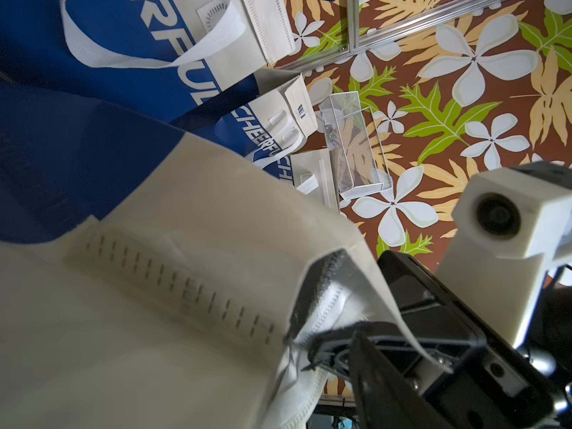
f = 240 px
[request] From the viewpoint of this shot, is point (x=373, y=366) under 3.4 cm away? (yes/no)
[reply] No.
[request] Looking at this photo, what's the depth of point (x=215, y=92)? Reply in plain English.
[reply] Point (x=215, y=92) lies at roughly 24.4 cm from the camera.
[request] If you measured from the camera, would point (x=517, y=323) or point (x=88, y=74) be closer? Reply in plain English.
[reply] Of point (x=517, y=323) and point (x=88, y=74), the camera is closer to point (x=517, y=323).
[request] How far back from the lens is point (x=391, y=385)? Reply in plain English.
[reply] The photo places point (x=391, y=385) at a depth of 7.0 cm.
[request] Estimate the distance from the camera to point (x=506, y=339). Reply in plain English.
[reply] Point (x=506, y=339) has a depth from the camera of 13.5 cm.
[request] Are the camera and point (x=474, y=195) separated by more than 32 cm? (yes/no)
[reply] No.
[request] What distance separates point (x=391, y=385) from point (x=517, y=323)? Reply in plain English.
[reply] The distance separating point (x=391, y=385) and point (x=517, y=323) is roughly 10.7 cm.
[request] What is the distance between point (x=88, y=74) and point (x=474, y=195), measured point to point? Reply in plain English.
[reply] The distance from point (x=88, y=74) to point (x=474, y=195) is 30.8 cm.
